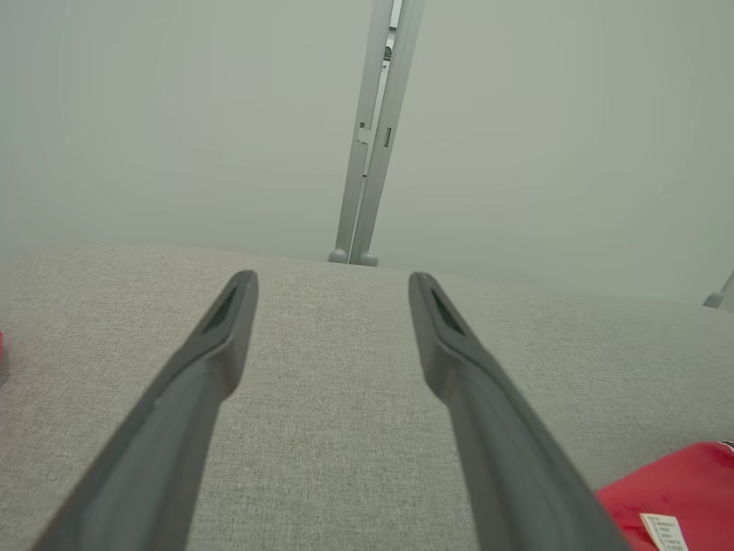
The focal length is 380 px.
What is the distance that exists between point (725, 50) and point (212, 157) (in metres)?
1.006

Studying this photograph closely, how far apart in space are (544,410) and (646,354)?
0.189m

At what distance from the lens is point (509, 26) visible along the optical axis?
668mm

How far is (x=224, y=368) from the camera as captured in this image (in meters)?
0.076

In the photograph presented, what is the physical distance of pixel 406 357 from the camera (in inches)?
13.11

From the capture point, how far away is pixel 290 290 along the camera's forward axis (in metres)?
0.393

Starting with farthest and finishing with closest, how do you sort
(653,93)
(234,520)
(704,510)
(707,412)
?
(653,93), (707,412), (704,510), (234,520)

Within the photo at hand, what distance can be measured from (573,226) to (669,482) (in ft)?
2.378

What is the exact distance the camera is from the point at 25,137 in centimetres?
60.2

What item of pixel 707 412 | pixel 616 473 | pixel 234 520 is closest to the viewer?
pixel 234 520

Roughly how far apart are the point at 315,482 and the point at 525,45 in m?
0.773

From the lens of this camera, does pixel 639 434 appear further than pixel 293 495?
Yes

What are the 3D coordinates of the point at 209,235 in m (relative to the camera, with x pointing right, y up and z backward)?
(-0.328, 0.085, -0.757)

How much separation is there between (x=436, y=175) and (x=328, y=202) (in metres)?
0.225

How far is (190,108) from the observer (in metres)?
0.638

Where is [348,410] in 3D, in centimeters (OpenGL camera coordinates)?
(-1.3, -9.5, -27.0)

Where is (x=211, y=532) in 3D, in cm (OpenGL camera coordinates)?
(-7.9, -13.2, -18.7)

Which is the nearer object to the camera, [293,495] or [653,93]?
[293,495]

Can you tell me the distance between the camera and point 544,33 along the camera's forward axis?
683 millimetres

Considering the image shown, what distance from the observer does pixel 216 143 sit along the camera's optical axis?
67.5 centimetres

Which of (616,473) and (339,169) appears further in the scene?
(339,169)

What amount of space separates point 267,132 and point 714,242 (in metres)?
1.083

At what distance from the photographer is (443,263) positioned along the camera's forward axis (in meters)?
0.881
